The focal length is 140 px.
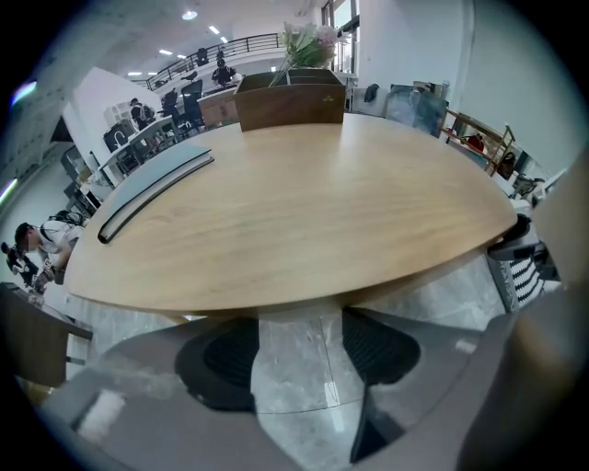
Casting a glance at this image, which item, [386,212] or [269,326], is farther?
[269,326]

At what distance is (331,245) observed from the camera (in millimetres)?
50

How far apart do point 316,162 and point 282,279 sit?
85mm

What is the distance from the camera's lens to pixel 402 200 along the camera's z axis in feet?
0.20

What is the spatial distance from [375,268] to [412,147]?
0.568 ft

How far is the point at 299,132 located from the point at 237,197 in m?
0.16

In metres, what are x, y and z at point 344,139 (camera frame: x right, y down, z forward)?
(0.045, -0.100, 0.116)

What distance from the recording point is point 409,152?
10.7cm

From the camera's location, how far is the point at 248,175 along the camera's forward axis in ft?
0.30

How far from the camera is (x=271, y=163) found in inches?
4.07

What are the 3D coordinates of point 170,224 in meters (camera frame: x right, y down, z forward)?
(-0.079, -0.009, 0.068)

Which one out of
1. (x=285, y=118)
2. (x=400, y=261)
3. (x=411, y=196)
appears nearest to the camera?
(x=400, y=261)

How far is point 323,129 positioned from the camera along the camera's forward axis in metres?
0.17

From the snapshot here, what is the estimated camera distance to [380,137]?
125mm

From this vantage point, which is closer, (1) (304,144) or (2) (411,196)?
(2) (411,196)

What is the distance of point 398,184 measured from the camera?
7.2 cm

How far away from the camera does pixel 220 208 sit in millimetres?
72

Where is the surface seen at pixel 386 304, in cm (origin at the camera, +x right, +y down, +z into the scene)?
(31.0, 22.8, 41.6)

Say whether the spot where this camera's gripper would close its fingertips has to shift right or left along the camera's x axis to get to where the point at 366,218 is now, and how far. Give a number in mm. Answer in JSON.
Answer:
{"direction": "right", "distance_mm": 21}

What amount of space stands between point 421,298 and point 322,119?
64.8 cm

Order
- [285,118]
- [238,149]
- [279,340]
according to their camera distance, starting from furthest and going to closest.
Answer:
[279,340] → [285,118] → [238,149]

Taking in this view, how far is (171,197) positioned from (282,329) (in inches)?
17.77

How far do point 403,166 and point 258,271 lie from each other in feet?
0.42

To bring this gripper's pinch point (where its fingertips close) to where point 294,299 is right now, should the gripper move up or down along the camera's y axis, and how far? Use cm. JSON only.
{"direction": "up", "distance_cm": 3.6}

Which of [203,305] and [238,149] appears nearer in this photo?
[203,305]

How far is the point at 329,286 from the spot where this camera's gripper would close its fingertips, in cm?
7.9

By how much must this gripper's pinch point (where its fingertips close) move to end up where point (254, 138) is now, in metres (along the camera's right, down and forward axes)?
(-0.069, -0.194, 0.052)
